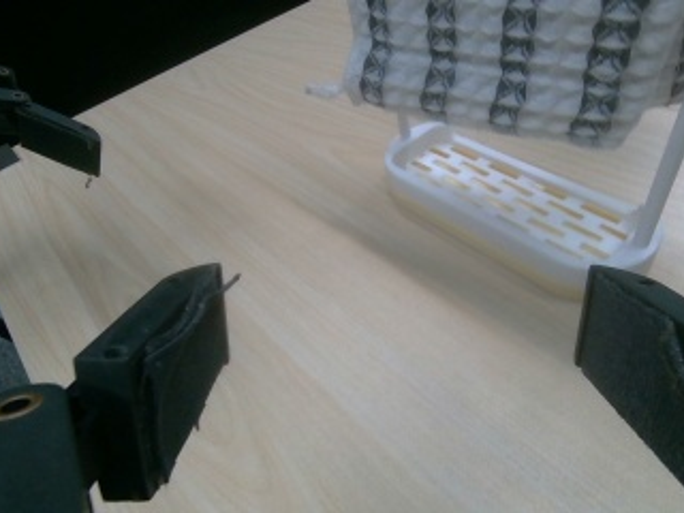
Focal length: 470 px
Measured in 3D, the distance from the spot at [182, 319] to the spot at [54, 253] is 31.4 centimetres.
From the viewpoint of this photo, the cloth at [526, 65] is 18.0 centimetres away.
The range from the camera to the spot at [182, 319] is 7.6 centimetres.
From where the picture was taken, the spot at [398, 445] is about 19.7 centimetres away.
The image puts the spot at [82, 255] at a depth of 32.7 centimetres.
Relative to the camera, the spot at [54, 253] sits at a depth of 33.5 centimetres.
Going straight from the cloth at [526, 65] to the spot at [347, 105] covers 23.5 centimetres.
